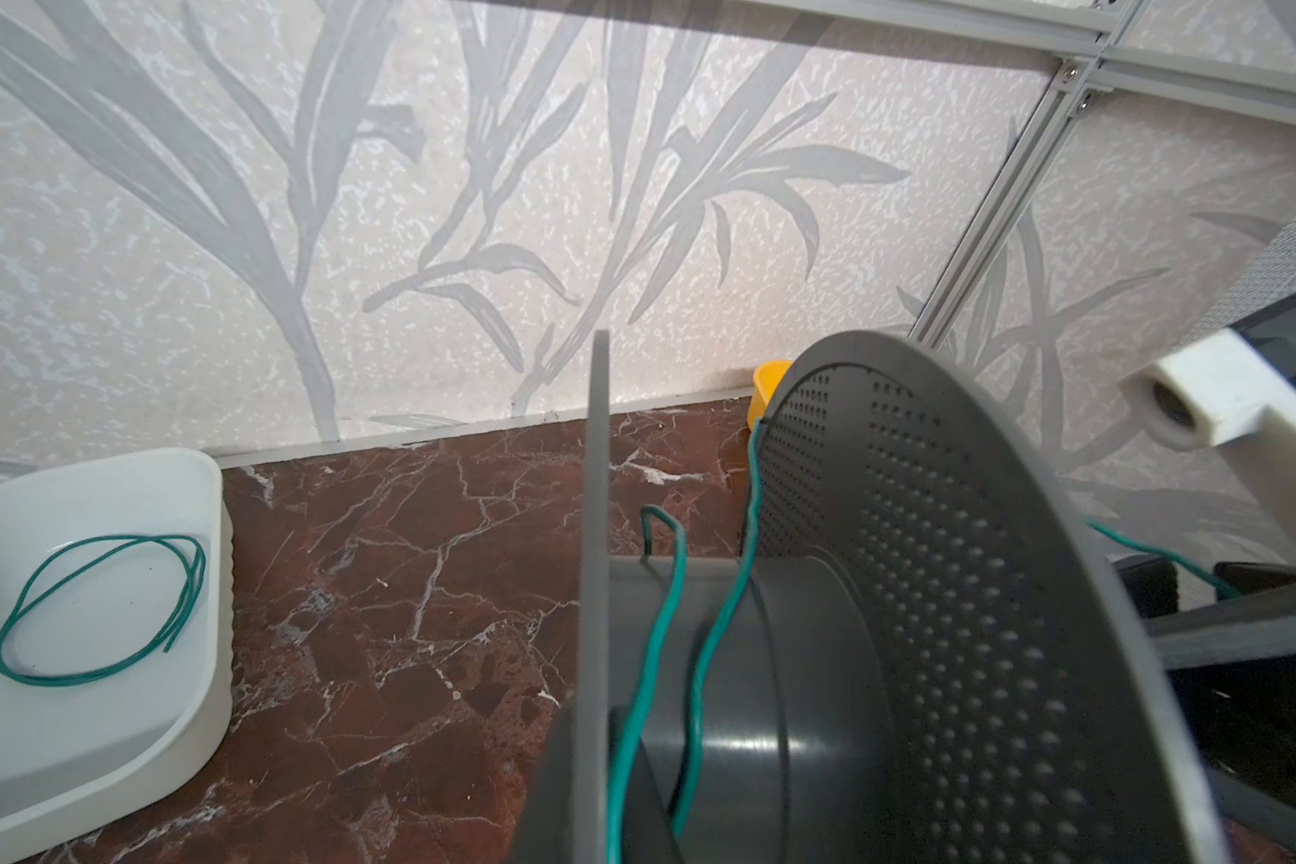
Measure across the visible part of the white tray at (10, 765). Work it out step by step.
Real span ≈ 24.4 cm
Edge pixels: (54, 468), (54, 844)
Span in pixels = 844 - 468 = 376 px
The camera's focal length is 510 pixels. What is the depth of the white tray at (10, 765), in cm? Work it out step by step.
Depth = focal length × real span / span in pixels = 510 × 24.4 / 376 = 33.1 cm
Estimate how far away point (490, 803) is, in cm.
32.1
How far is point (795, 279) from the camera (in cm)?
63.4
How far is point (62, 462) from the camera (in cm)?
46.9
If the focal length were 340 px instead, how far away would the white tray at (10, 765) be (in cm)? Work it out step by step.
Depth = focal length × real span / span in pixels = 340 × 24.4 / 376 = 22.1 cm
